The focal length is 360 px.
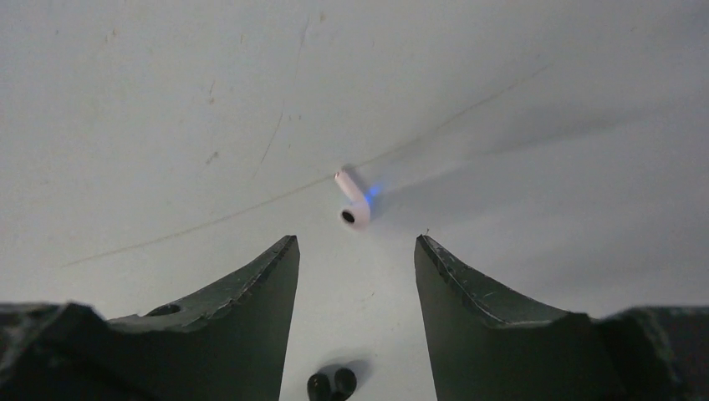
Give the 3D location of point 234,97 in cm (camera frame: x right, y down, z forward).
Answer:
(-5.8, -4.9, 16.9)

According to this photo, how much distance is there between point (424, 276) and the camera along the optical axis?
0.126m

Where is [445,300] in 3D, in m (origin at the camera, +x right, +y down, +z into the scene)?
(0.023, 0.026, 0.095)

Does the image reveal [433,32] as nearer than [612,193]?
Yes

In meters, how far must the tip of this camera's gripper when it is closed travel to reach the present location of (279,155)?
0.060

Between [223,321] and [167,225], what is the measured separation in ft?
0.432

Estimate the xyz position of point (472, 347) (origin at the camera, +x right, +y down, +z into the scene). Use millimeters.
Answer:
(24, 30, 73)

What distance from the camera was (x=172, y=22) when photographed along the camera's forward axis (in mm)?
161

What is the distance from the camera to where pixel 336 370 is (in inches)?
7.80

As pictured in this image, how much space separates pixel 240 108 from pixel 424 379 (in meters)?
0.176

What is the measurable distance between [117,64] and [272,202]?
0.308ft

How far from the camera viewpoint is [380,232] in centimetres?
18.6

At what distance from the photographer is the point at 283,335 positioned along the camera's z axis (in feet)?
0.374

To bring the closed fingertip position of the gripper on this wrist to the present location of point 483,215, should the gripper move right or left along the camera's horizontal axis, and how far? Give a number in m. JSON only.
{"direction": "right", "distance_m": 0.067}

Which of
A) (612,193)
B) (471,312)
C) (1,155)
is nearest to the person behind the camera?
(471,312)

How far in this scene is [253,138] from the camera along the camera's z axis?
173 millimetres

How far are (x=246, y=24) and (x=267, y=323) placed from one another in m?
0.135

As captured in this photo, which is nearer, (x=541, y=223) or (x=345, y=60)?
(x=345, y=60)

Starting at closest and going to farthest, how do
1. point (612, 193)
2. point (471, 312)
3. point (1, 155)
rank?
1. point (471, 312)
2. point (1, 155)
3. point (612, 193)

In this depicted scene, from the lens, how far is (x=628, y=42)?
0.178m

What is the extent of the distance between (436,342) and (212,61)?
152 mm

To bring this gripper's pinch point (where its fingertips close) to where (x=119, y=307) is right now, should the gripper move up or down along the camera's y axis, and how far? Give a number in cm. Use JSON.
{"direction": "down", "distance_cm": 3.7}

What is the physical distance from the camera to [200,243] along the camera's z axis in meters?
0.180

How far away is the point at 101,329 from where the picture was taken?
0.128 ft

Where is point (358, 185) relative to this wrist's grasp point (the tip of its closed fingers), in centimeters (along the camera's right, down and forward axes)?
(0.1, -2.6, 3.1)

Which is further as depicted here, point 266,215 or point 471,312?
point 266,215

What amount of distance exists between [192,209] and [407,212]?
10.7 centimetres
